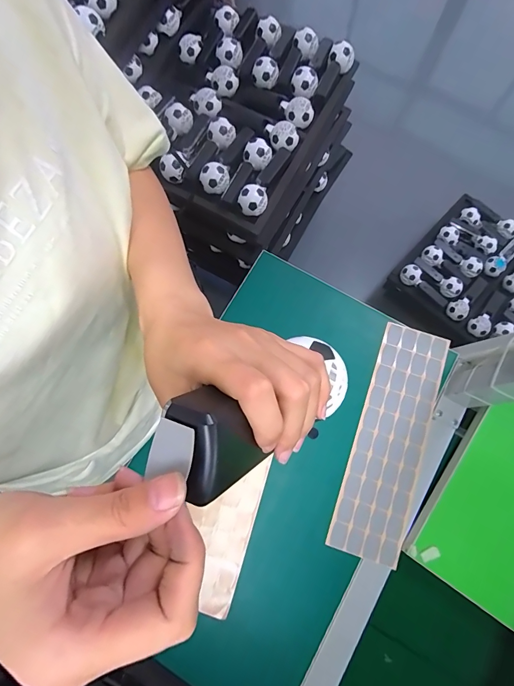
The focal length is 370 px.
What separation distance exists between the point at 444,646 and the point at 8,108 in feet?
2.31

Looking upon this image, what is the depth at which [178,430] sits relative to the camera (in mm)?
152

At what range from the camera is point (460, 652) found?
0.48m

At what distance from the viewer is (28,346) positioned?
0.22 m

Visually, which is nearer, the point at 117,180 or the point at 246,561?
the point at 117,180

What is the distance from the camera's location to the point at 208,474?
0.16 metres

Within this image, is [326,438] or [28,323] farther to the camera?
[326,438]

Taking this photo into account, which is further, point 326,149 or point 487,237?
point 487,237

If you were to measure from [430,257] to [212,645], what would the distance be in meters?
1.15

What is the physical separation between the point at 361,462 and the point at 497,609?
237mm

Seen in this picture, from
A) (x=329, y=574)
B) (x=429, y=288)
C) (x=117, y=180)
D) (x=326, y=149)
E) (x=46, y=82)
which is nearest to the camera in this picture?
(x=46, y=82)

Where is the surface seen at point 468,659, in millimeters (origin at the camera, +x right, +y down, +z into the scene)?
(279, 417, 477)

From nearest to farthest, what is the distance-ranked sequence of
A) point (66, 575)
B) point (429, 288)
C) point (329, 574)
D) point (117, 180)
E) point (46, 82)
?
point (66, 575), point (46, 82), point (117, 180), point (329, 574), point (429, 288)

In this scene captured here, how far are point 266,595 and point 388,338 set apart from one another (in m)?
0.41

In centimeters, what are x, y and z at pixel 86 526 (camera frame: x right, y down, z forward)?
(-6.1, 6.6, 13.2)

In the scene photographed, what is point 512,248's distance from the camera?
118.0 centimetres

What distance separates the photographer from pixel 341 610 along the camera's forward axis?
0.48m

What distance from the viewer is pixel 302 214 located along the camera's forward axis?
112.0cm

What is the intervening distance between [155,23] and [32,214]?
0.99 m

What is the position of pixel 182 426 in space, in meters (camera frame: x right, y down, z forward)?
(-0.030, 0.035, 0.151)

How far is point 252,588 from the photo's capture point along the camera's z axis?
1.640ft

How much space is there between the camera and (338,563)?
19.66 inches

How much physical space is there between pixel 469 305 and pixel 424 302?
0.424 ft
